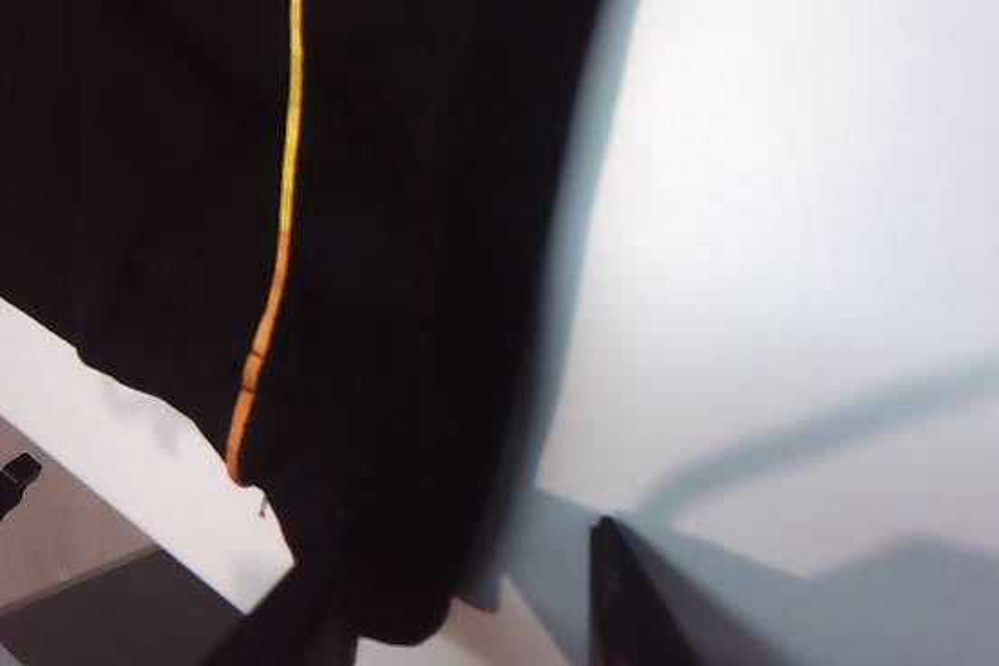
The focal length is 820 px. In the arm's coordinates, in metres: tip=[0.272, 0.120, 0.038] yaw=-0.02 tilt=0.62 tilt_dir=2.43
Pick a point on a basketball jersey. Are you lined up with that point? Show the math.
Basketball jersey: pixel (134, 69)
Spot straight below the gripper: (550, 494)
Error right in the image ≈ -0.075 m
Error up in the image ≈ 0.055 m
Image right, in the arm's axes = (cos(yaw), sin(yaw)) = (cos(-0.02), sin(-0.02)) = (1.000, -0.020)
Image up, in the arm's axes = (-sin(yaw), cos(yaw)) = (0.020, 1.000)
Move = error right * image right + error up * image up = -0.075 * (1.000, -0.020) + 0.055 * (0.020, 1.000) = (-0.074, 0.057) m
Target = tip + move = (0.272, 0.120) + (-0.074, 0.057) = (0.198, 0.177) m
Length of the move = sqrt((-0.074)^2 + 0.057^2) = 0.093 m
Lined up (within 0.02 m)? 0.093 >= 0.02, so no
